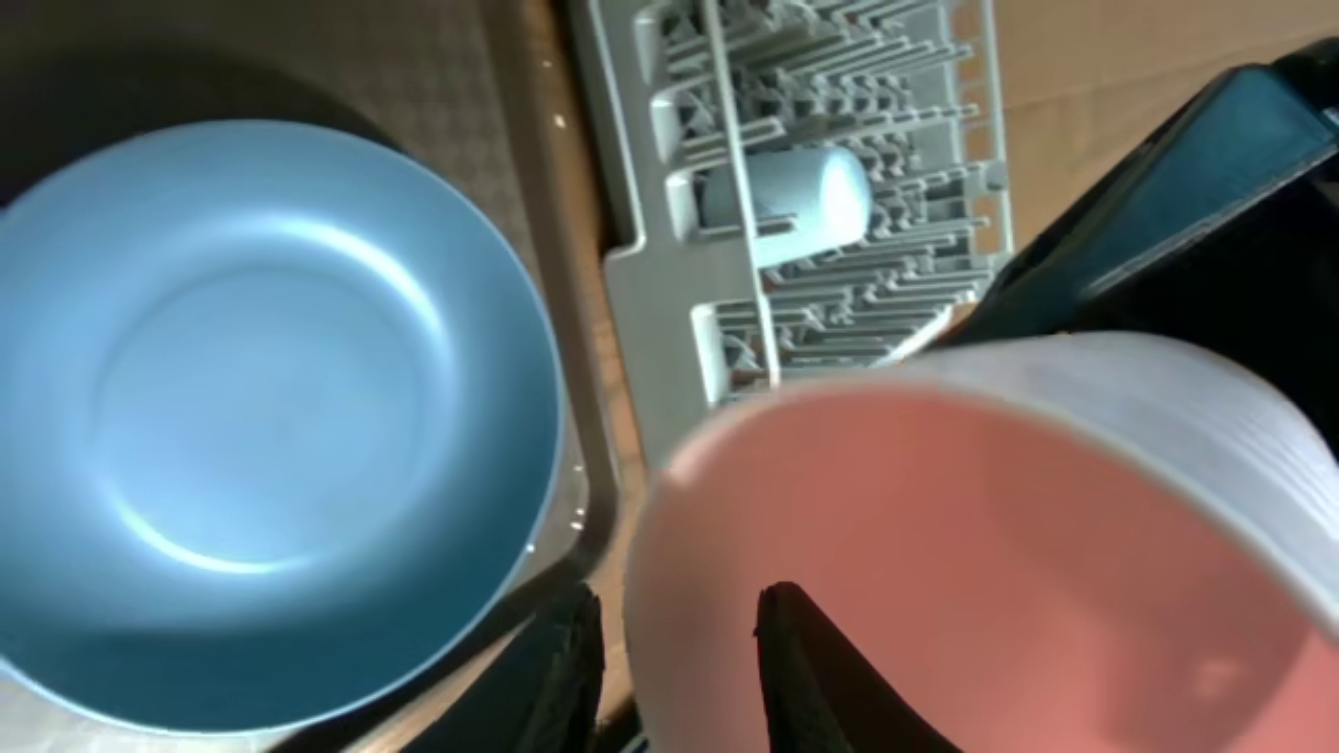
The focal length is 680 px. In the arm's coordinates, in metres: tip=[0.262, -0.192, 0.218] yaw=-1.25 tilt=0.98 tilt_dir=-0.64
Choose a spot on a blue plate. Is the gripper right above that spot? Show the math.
Blue plate: at (281, 379)
Spot straight below the gripper: (177, 482)
Gap right in the image ≈ 0.033 m
Gap up in the image ≈ 0.038 m
Image right, in the arm's axes = (cos(yaw), sin(yaw)) = (cos(-1.25), sin(-1.25)) = (0.315, -0.949)
Image up, in the arm's axes = (-sin(yaw), cos(yaw)) = (0.949, 0.315)
Move = gap right × image right + gap up × image up = 0.033 × (0.315, -0.949) + 0.038 × (0.949, 0.315) = (0.046, -0.019) m
New position = tip + move = (0.262, -0.192) + (0.046, -0.019) = (0.308, -0.211) m
Length of the move = √(0.046² + (-0.019)²) = 0.050 m
Lined up (within 0.02 m)? 0.050 ≥ 0.02, so no
